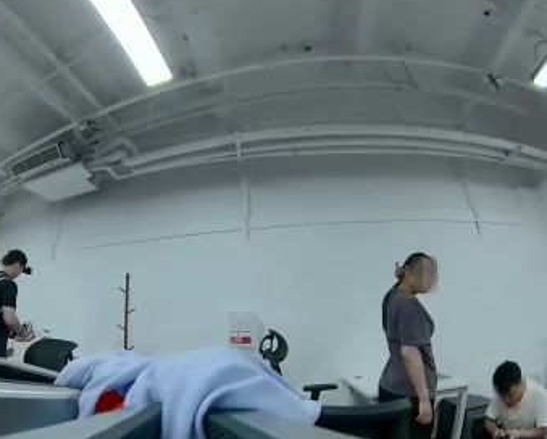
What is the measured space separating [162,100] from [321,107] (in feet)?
5.380

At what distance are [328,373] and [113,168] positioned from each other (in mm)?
2765

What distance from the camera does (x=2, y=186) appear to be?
197.2 cm

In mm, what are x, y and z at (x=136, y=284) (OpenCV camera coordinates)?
(-1345, 621, 2089)

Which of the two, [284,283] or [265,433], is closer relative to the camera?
[265,433]

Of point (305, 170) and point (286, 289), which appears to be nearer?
point (286, 289)

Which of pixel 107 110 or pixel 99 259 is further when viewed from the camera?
pixel 99 259

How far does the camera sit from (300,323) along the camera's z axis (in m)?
1.992

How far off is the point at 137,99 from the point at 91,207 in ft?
5.394

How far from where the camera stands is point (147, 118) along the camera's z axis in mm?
2109

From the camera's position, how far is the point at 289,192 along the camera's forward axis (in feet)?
8.090

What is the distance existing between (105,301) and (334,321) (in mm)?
2266

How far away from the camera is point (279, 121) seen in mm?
2669

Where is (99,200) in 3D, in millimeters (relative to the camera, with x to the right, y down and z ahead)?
(-2053, -333, 2484)

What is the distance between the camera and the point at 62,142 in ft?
5.932

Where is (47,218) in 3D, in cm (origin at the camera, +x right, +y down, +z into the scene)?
(-300.7, -19.8, 242.4)

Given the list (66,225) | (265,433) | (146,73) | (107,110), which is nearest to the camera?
(265,433)

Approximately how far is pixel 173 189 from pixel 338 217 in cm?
167.2

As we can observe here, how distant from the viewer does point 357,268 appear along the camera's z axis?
85.84 inches

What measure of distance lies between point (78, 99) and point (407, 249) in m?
3.427

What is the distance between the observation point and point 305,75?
251.9 centimetres

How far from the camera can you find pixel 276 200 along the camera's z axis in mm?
2436

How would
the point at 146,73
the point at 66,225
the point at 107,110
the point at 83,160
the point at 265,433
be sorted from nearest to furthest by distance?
1. the point at 265,433
2. the point at 146,73
3. the point at 107,110
4. the point at 83,160
5. the point at 66,225
